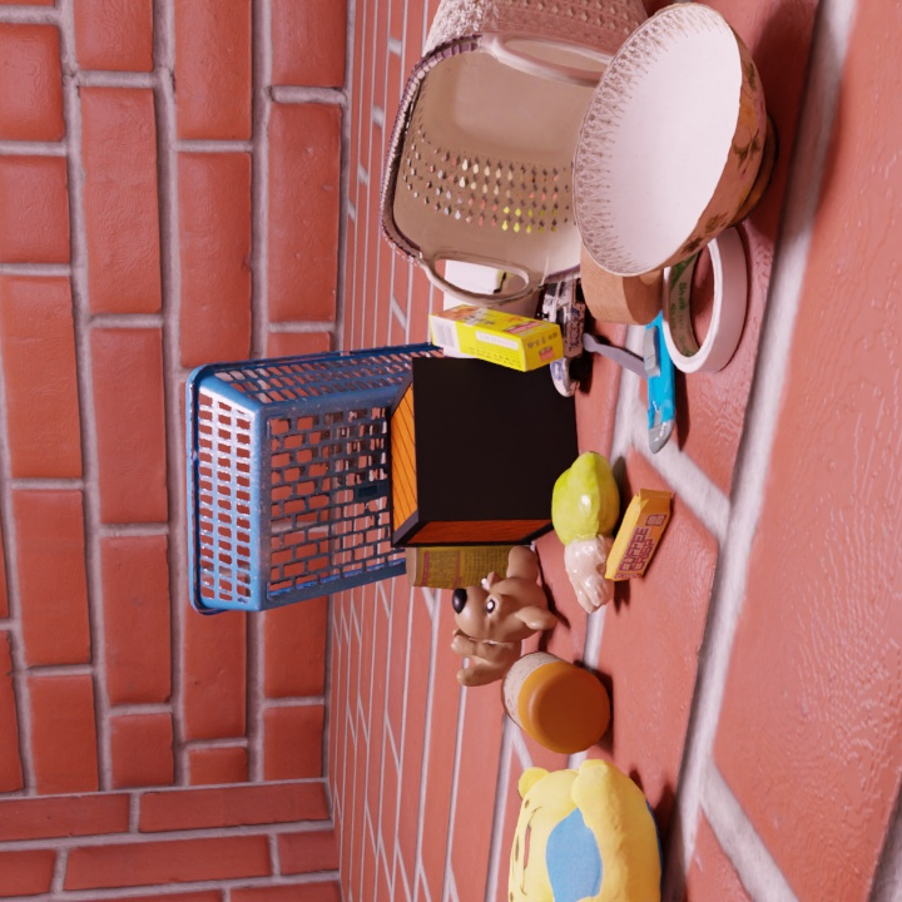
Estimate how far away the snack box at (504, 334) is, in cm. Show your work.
Endpoints: (428, 323), (564, 352)
Real span: about 11.7 cm
Span in pixels = sqrt((564 - 428)^2 + (352 - 323)^2) = 139 px
Focal length: about 1150 px
Depth = focal length * real span / span in pixels = 1150 * 11.7 / 139 = 96.8 cm
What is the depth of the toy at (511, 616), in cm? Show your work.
Endpoints: (533, 548), (460, 684)
Real span: about 14.3 cm
Span in pixels = sqrt((533 - 460)^2 + (684 - 548)^2) = 154 px
Depth = focal length * real span / span in pixels = 1150 * 14.3 / 154 = 106.8 cm
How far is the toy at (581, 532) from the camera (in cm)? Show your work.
Endpoints: (585, 451), (585, 612)
Real span: about 12.3 cm
Span in pixels = 612 - 451 = 161 px
Depth = focal length * real span / span in pixels = 1150 * 12.3 / 161 = 87.9 cm
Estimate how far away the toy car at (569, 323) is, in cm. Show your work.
Endpoints: (552, 275), (575, 394)
Real span: about 10.0 cm
Span in pixels = sqrt((575 - 552)^2 + (394 - 275)^2) = 121 px
Depth = focal length * real span / span in pixels = 1150 * 10.0 / 121 = 95.0 cm
